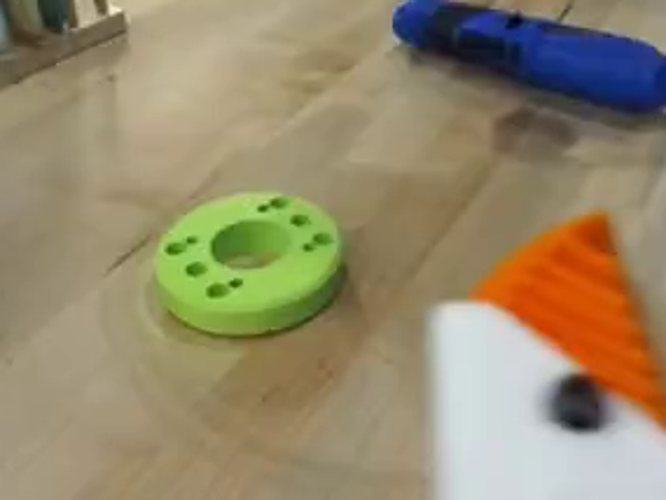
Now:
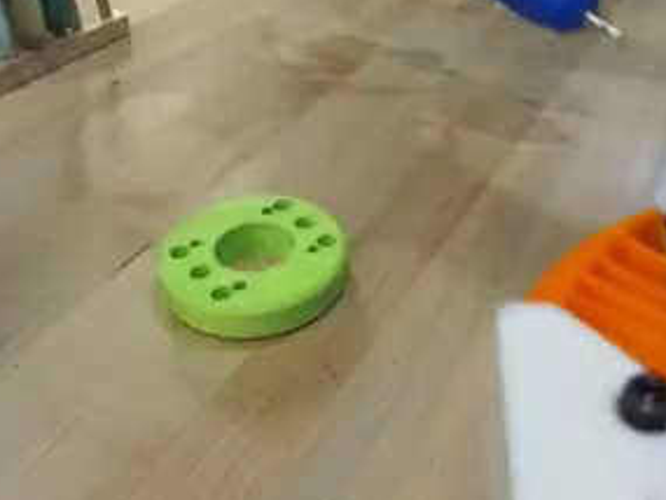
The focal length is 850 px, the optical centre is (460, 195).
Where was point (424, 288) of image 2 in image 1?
[420, 287]
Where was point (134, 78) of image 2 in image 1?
[130, 74]
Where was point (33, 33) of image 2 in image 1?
[30, 29]
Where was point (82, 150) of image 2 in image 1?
[78, 146]
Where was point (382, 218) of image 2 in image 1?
[378, 216]
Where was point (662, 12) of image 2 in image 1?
[659, 13]
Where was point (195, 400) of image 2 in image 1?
[190, 398]
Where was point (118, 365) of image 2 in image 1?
[112, 362]
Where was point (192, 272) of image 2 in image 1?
[188, 269]
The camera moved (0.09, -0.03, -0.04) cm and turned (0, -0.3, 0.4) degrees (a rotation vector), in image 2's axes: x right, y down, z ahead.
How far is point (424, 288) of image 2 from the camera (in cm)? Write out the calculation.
In image 1: (420, 287)
Lens distortion: small
Without the rotation = (420, 287) rotated by (0, 0.3, -0.4) degrees = (425, 287)
Parallax in x = 425 - 424 = 1 px, too small to triangulate
Depth by eye ≈ 41.8 cm
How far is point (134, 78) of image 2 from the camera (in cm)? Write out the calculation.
In image 1: (130, 74)
Lens distortion: small
Without the rotation = (130, 74) rotated by (0, 0.3, -0.4) degrees = (134, 77)
Parallax in y = 77 - 78 = -1 px, too small to triangulate
Depth by eye ≈ 57.9 cm
